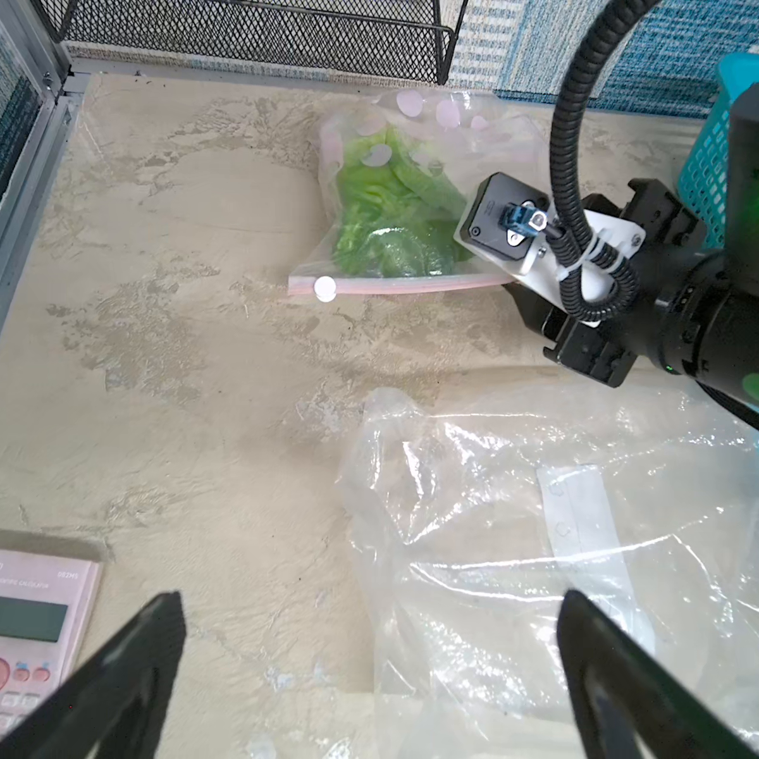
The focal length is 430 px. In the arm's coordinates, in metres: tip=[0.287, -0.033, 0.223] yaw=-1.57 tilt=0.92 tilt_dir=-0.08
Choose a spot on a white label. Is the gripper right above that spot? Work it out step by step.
White label: pixel (582, 533)
Spot straight below the gripper: (339, 593)
Offset right in the picture ≈ 0.176 m
Offset up in the picture ≈ 0.037 m
Picture right, in the arm's axes = (cos(yaw), sin(yaw)) = (cos(-1.57), sin(-1.57)) = (0.001, -1.000)
Picture up, in the arm's axes = (-sin(yaw), cos(yaw)) = (1.000, 0.001)
Move = offset right × picture right + offset up × picture up = 0.176 × (0.001, -1.000) + 0.037 × (1.000, 0.001) = (0.037, -0.176) m
New position = tip + move = (0.287, -0.033) + (0.037, -0.176) = (0.324, -0.209) m
Distance to move = √(0.037² + (-0.176)²) = 0.180 m
Lined up (within 0.02 m)? 0.180 ≥ 0.02, so no
